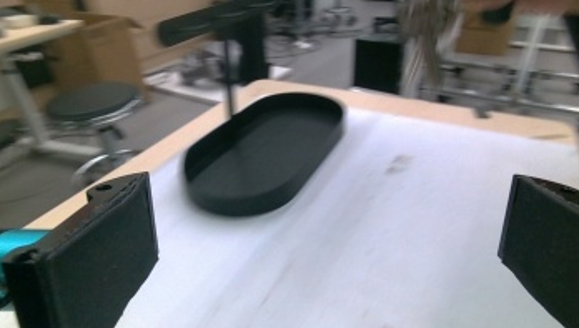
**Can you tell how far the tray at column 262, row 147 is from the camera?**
The camera is 52 cm from the tray at column 262, row 147.

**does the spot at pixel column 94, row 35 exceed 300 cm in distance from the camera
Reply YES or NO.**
NO.

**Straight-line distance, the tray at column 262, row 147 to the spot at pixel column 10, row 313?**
About 33 cm.

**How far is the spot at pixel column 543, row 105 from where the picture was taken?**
I'd say 203 cm.

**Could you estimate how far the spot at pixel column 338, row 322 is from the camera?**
29 cm.

